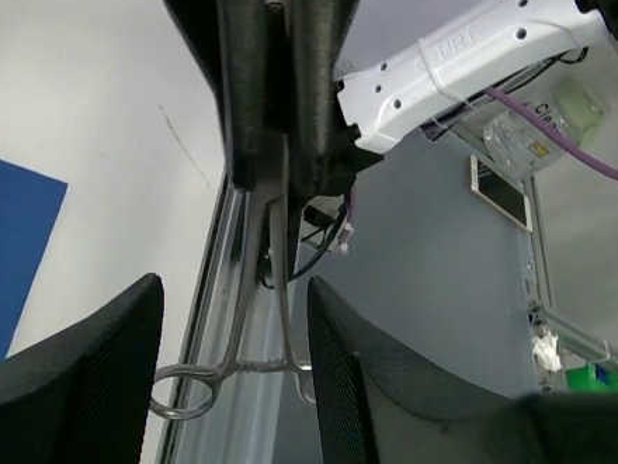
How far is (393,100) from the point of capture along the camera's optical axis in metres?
0.441

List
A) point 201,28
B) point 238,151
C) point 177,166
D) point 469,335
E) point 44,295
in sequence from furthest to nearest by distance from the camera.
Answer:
point 469,335, point 177,166, point 44,295, point 201,28, point 238,151

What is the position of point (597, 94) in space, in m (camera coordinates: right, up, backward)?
(0.439, 0.210, -0.875)

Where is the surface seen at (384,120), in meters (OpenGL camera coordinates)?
(0.059, 0.090, -0.447)

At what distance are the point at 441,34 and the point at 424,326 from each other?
366mm

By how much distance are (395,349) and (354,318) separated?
0.017m

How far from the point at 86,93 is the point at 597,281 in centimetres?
123.6

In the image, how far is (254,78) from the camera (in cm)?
9.2

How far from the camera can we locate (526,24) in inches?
15.24

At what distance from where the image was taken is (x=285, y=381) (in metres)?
0.517

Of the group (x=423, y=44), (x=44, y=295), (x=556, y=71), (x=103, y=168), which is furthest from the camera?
(x=556, y=71)

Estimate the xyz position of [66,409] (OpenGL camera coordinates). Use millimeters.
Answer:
(-33, -24, -72)

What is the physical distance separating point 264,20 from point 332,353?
5.9cm

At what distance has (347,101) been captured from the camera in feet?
1.526

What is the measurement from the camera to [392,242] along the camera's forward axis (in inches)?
27.48

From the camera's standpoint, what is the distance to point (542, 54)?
0.401m

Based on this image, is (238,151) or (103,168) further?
(103,168)

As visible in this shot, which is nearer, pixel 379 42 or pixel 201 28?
pixel 201 28

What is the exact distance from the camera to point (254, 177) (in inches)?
3.88

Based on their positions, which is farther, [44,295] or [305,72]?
[44,295]

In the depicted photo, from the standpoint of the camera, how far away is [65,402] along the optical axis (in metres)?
0.072

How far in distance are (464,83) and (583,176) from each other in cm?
85.1

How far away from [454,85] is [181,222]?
266 mm
